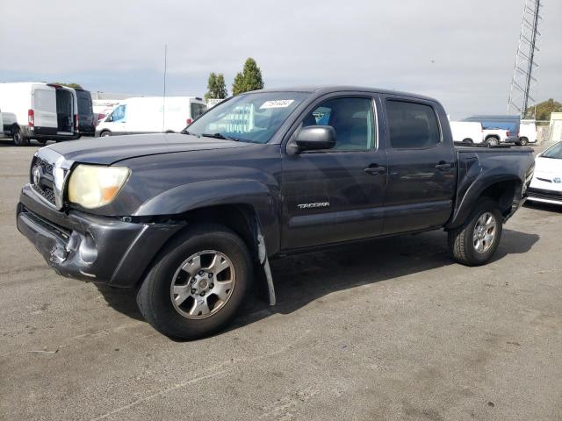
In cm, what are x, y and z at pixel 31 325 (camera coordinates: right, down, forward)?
(-176, 81, 351)

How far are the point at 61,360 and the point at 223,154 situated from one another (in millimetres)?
1667

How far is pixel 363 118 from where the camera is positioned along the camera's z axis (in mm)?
4402

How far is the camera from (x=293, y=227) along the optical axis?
3822mm

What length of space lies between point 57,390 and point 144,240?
3.12 feet

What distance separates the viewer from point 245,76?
133ft

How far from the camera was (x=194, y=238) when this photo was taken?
324 cm

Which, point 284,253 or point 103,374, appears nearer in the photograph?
point 103,374

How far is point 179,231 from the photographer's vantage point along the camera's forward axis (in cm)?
325

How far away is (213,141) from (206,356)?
5.23ft

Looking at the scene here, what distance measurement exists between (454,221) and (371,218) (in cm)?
128

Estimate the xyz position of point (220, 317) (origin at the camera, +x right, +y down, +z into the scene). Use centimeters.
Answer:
(-42, 74, 348)

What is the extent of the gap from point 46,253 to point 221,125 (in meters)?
1.80

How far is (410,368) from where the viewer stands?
318 centimetres

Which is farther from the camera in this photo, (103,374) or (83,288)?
(83,288)

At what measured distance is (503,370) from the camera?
321cm

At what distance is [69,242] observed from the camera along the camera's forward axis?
125 inches

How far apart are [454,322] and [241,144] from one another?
217 centimetres

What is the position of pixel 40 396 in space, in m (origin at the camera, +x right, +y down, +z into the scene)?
(-1.30, 1.00, 2.70)

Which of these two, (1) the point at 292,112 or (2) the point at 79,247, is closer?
(2) the point at 79,247

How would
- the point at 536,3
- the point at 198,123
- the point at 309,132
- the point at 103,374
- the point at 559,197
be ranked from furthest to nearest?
the point at 536,3 → the point at 559,197 → the point at 198,123 → the point at 309,132 → the point at 103,374

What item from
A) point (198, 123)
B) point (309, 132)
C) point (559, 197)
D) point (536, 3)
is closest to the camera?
point (309, 132)

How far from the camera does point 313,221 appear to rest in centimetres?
393
